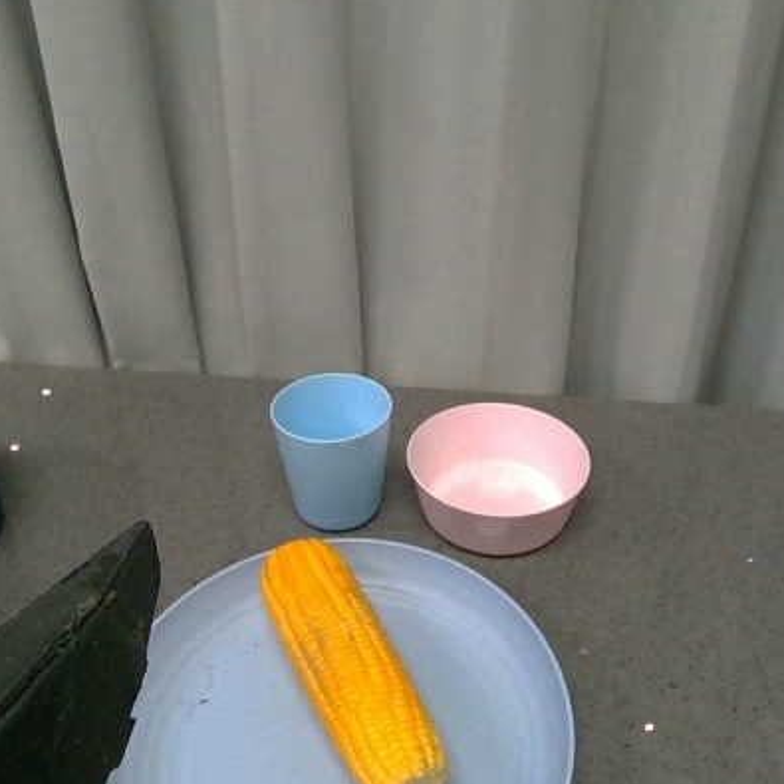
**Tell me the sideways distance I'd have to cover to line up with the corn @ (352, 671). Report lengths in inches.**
1.3 inches left.

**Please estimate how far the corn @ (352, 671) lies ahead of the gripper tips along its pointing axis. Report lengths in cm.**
17.1 centimeters.

